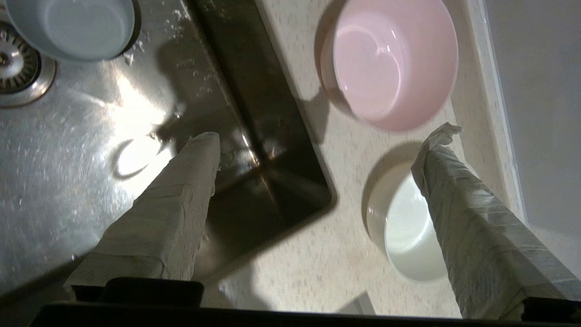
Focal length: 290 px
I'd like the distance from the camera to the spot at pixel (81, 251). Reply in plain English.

From where the picture was taken, the spot at pixel (81, 251) is about 402 millimeters away.

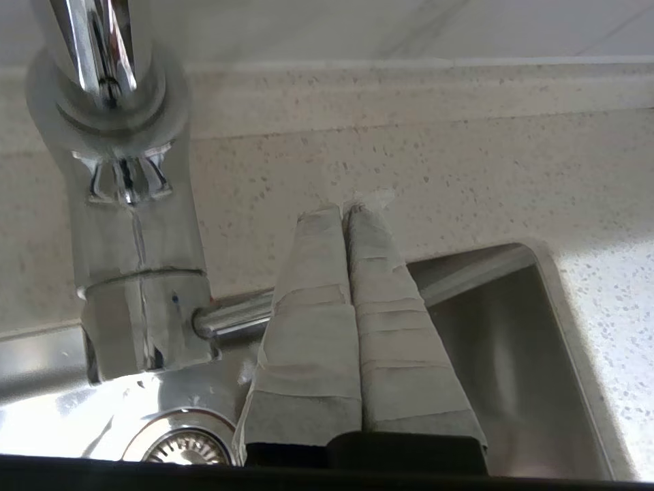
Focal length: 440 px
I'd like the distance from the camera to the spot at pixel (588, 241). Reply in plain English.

From where the picture was taken, the spot at pixel (588, 241) is about 321 millimeters away.

